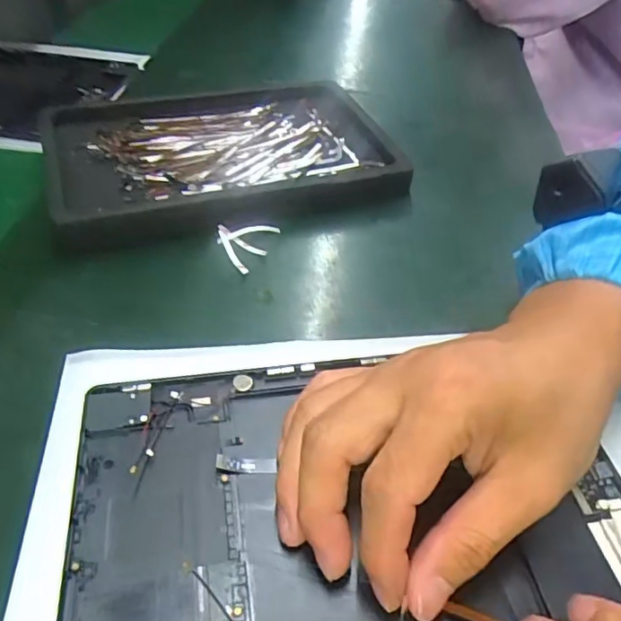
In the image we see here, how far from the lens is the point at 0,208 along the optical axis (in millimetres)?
399

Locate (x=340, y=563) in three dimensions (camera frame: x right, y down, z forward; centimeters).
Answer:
(1.1, 9.4, 20.8)

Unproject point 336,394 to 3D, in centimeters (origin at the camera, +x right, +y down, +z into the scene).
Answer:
(1.1, 3.4, 22.6)

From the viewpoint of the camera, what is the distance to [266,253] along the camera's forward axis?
35.5 cm

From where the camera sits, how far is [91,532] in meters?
0.225

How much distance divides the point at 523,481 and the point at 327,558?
0.254ft

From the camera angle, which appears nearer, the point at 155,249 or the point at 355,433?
the point at 355,433

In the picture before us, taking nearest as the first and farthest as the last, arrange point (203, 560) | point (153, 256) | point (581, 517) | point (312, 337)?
point (203, 560)
point (581, 517)
point (312, 337)
point (153, 256)

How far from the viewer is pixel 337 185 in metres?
0.380

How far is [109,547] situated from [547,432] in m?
0.175

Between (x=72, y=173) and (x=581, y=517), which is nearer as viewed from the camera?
(x=581, y=517)

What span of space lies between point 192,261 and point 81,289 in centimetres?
6.6

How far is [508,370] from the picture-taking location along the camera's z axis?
209 millimetres

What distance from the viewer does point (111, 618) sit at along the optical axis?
8.03 inches

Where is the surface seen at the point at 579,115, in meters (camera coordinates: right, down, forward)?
(0.408, -0.297, 0.850)

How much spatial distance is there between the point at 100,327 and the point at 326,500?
16.6 centimetres

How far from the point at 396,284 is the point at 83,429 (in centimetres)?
19.8

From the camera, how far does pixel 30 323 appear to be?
1.002ft

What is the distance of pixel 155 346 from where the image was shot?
0.974 ft

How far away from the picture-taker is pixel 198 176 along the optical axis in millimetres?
385

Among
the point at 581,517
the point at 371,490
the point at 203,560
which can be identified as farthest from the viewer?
the point at 581,517

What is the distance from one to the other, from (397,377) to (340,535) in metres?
0.062

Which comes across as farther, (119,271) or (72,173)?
(72,173)
